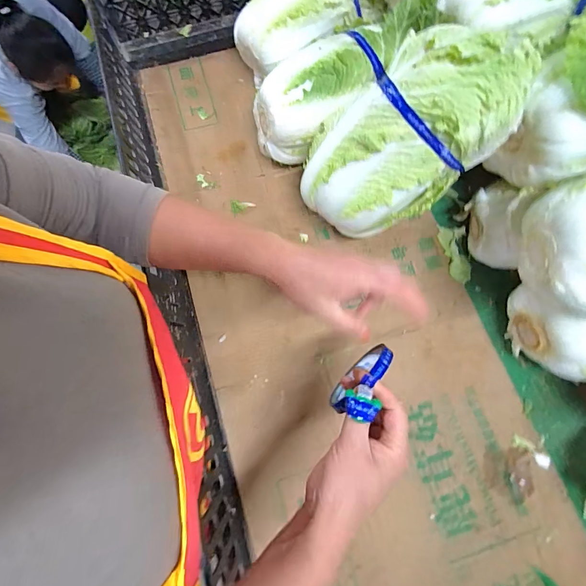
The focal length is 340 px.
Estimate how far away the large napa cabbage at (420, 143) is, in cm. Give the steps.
Opposite edges: (519, 34), (339, 234)
Actual span ≈ 36.8 cm
Span in the image = √((519 - 339)² + (234 - 34)²) = 269 px
Depth = focal length × actual span / span in the image = 340 × 36.8 / 269 = 46.5 cm
